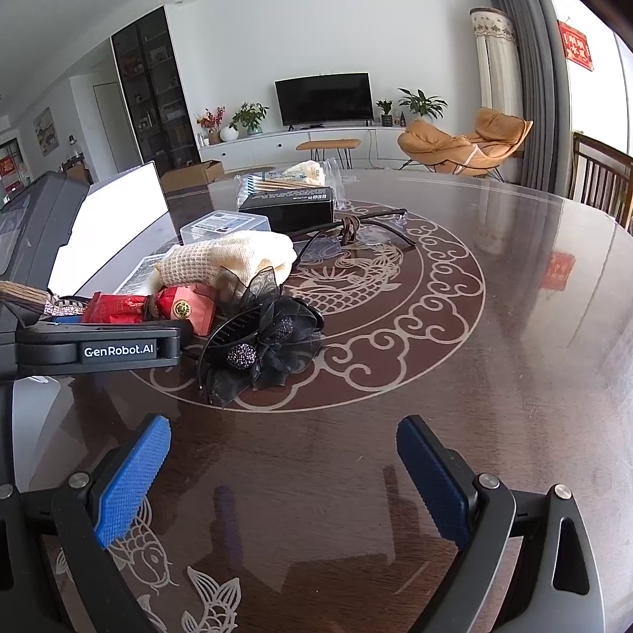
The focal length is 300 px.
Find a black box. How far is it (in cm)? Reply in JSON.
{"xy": [290, 210], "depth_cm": 30.3}
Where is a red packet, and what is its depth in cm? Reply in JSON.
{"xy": [179, 302], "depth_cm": 21.2}
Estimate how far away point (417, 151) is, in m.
1.44
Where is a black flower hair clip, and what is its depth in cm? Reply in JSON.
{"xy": [271, 337], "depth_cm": 17.1}
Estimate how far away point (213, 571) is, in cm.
9.9
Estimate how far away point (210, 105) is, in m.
2.44
